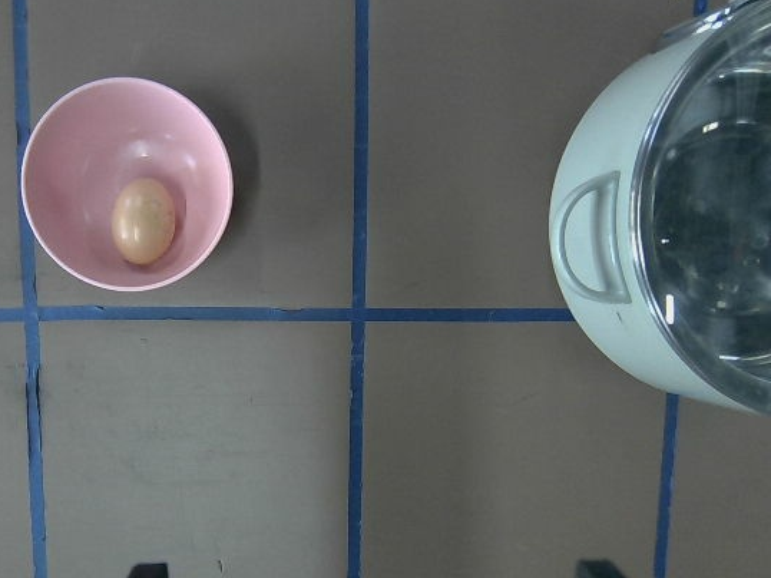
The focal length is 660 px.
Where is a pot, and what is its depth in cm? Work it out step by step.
Position in the image: (614, 310)
Opposite edges: (659, 49), (659, 389)
Span in the image = 389 - 49 = 340 px
Real span ~ 20.0 cm
Depth = focal length * real span / span in the image = 660 * 20.0 / 340 = 38.8 cm
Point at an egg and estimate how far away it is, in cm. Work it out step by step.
Position in the image: (142, 221)
Opposite edges: (144, 178), (144, 266)
Span in the image = 266 - 178 = 88 px
Real span ~ 6.0 cm
Depth = focal length * real span / span in the image = 660 * 6.0 / 88 = 45.0 cm
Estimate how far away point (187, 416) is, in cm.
49.7
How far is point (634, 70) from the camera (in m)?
0.406
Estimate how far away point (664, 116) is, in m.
0.347
